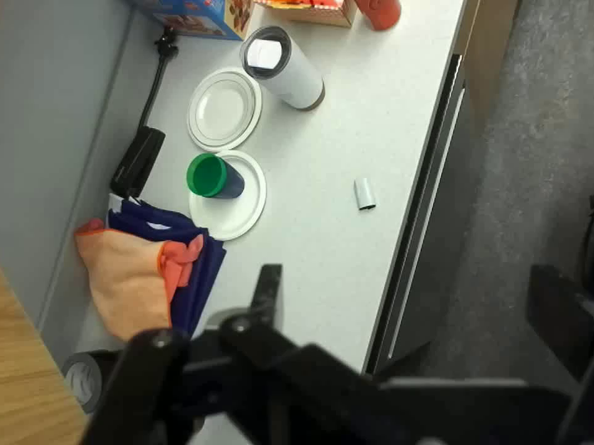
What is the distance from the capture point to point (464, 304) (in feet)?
4.612

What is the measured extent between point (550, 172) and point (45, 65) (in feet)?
4.383

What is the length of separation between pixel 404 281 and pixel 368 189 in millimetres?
186

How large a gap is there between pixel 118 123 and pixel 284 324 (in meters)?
0.550

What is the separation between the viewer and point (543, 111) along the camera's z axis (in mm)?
1399

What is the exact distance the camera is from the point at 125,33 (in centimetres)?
92.4

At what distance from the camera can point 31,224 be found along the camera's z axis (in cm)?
85.2

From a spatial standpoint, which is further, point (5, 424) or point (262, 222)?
point (262, 222)

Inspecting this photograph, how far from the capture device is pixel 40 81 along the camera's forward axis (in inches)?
31.53

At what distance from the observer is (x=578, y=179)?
4.346 feet

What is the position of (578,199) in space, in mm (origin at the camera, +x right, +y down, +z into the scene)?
(832, -67, 1315)

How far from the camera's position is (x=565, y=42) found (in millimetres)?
1403

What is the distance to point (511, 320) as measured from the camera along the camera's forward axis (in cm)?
133.9

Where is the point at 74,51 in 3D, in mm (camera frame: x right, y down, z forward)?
(-403, -311, 842)

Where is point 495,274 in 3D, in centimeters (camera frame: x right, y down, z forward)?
(61.3, 16.1, 137.7)

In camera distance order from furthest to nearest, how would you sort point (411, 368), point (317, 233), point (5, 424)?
point (411, 368) > point (317, 233) > point (5, 424)

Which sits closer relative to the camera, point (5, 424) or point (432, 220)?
point (5, 424)

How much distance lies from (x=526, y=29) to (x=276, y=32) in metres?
1.134

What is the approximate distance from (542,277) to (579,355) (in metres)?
0.027

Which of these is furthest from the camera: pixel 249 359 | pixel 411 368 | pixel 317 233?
pixel 411 368

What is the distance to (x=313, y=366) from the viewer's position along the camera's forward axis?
0.303ft

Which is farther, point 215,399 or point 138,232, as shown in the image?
point 138,232

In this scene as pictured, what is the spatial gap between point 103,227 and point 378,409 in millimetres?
944
